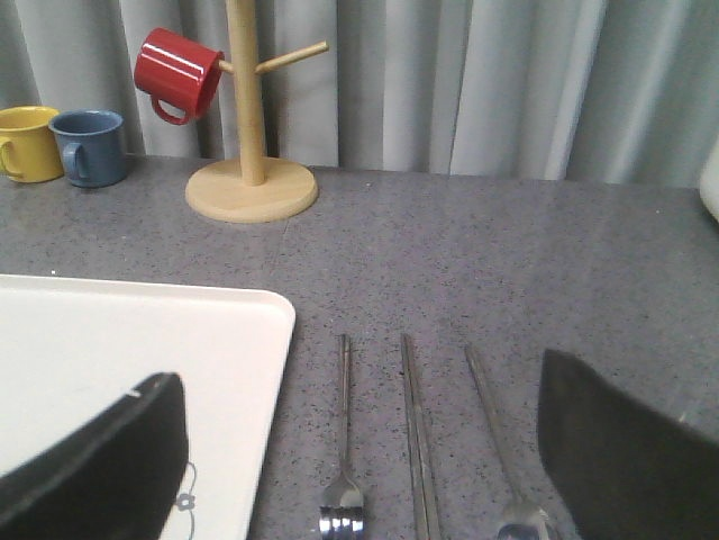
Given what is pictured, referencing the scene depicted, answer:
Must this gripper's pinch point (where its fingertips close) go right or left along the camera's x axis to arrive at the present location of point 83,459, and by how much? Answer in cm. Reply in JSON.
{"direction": "left", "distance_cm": 4.2}

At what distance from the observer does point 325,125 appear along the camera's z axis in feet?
2.223

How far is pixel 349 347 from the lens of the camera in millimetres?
431

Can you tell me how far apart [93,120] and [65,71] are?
8.7 centimetres

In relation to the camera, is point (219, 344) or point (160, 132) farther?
point (160, 132)

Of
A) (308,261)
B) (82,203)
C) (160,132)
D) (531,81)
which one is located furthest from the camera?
(160,132)

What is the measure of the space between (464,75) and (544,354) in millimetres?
356

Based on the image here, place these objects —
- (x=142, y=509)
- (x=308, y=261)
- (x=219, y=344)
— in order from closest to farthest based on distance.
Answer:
(x=142, y=509) < (x=219, y=344) < (x=308, y=261)

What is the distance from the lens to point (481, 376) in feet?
1.343

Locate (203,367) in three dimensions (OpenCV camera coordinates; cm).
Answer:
(-11.1, 8.0, 40.5)

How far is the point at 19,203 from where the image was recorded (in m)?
0.596

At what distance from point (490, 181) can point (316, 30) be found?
27.2cm

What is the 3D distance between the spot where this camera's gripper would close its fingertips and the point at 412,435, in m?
0.263

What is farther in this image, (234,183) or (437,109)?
(437,109)

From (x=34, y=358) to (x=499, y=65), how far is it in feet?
1.777

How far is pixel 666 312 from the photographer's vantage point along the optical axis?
1.585 ft

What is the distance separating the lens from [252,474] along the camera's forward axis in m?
0.336

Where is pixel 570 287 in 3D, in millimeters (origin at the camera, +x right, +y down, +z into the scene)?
(196, 28, 508)

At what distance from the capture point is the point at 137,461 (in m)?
0.094

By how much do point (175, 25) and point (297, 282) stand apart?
0.361 meters

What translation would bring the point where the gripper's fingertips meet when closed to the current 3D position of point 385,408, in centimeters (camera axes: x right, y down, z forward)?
(1.8, 7.3, 26.7)

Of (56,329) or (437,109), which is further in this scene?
(437,109)

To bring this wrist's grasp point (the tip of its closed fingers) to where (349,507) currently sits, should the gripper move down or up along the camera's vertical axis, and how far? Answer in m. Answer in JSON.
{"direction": "down", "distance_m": 0.111}

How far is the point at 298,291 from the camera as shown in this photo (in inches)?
19.14

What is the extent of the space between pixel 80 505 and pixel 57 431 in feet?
1.048

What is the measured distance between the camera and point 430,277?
514 mm

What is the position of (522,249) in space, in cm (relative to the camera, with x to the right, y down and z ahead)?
(16.9, -0.8, 56.1)
